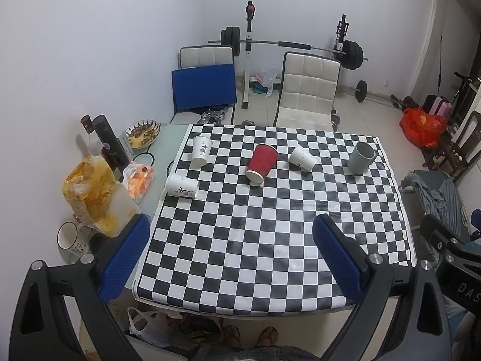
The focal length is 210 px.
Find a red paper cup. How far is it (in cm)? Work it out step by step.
Pixel: (261, 163)
Endpoints: (252, 185), (270, 145)
Apparent size = sqrt((270 - 252)^2 + (185 - 145)^2) = 44 px
True size ≈ 14.3 cm
Distance from the camera = focal length * true size / apparent size = 210 * 14.3 / 44 = 68.2 cm
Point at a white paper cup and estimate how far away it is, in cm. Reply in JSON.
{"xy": [301, 158], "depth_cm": 67.1}
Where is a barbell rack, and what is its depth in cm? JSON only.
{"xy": [292, 45], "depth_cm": 180.6}
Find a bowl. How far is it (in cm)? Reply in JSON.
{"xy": [142, 133], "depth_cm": 83.8}
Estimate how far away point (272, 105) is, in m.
2.222
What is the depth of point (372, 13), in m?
1.549
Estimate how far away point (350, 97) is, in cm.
238.1
